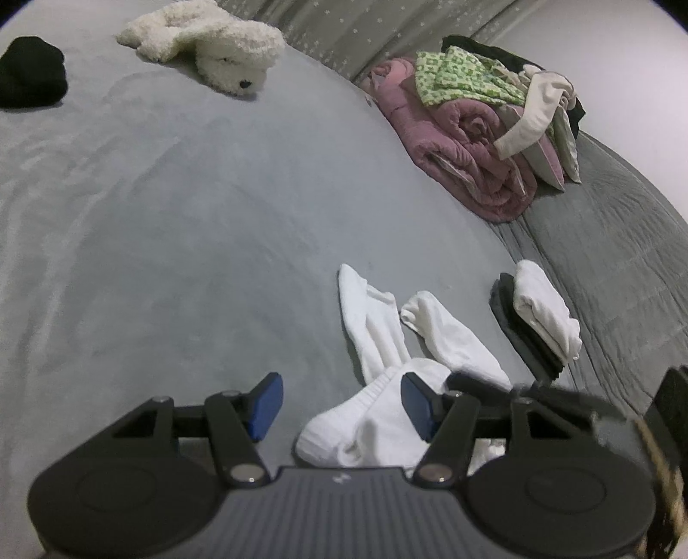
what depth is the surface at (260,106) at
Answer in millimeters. I'd say 392 millimeters.
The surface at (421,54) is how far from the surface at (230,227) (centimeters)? That's roughly 118.6 centimeters.
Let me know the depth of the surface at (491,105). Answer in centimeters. It's about 76.0 centimeters away.
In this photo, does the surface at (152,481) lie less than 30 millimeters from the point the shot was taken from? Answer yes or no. No
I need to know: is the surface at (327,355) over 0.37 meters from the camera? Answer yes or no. No
